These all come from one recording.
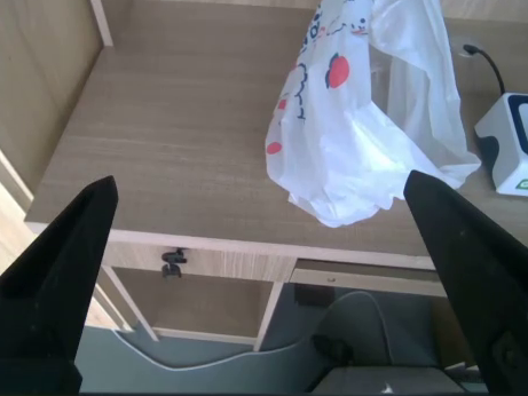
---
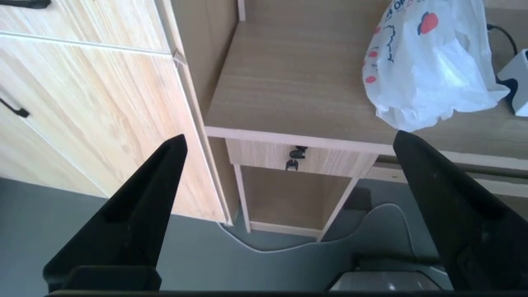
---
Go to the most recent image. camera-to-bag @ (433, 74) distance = 36.4 cm
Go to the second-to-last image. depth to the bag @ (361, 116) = 31.3 cm
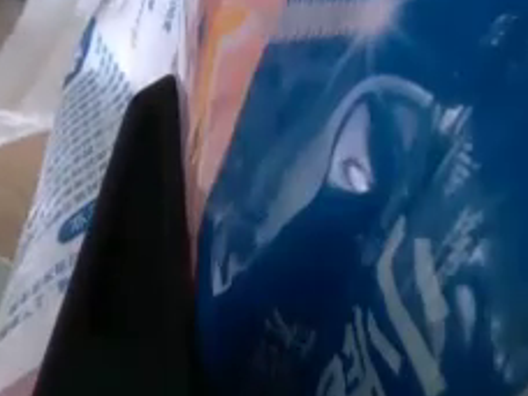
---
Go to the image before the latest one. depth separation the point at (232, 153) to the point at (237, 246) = 51.1 cm
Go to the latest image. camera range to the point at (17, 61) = 40.4 cm
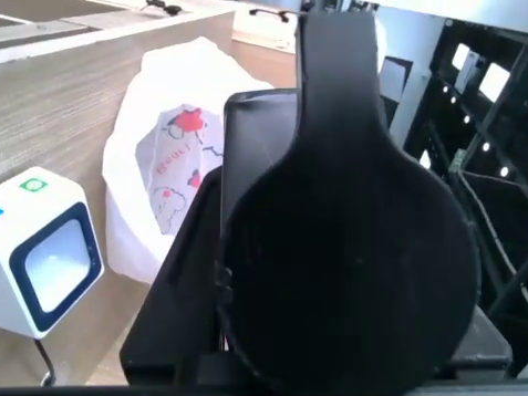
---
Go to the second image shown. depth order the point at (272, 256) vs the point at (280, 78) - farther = the point at (272, 256)
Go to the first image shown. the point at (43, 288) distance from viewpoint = 7.7 cm
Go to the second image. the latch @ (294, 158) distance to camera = 52.6 cm
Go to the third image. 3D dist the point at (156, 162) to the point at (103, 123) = 3.6 cm
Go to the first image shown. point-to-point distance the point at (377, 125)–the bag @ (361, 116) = 1.4 cm
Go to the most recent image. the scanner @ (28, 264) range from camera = 27.7 cm
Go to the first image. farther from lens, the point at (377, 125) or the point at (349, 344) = the point at (349, 344)
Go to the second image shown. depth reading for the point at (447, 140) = 46.8 cm
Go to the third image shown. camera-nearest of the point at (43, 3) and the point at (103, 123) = the point at (103, 123)
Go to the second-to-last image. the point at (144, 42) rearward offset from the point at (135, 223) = 3.4 cm
